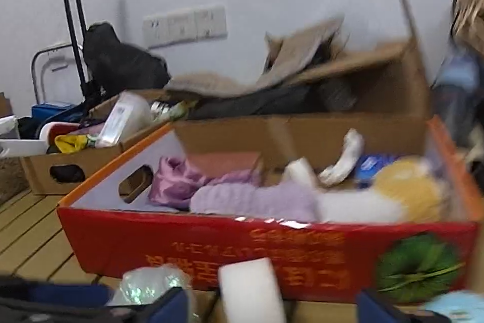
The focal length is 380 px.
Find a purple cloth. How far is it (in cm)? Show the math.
Position in the image: (287, 200)
Edges: (194, 194), (316, 203)
Apparent span = √((316 − 194)² + (203 − 194)²) = 122 px
True span ≈ 9.4 cm
Depth = focal length × true span / apparent span = 380 × 9.4 / 122 = 29.3 cm
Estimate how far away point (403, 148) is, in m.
0.413
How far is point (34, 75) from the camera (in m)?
1.091
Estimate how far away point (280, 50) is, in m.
0.658
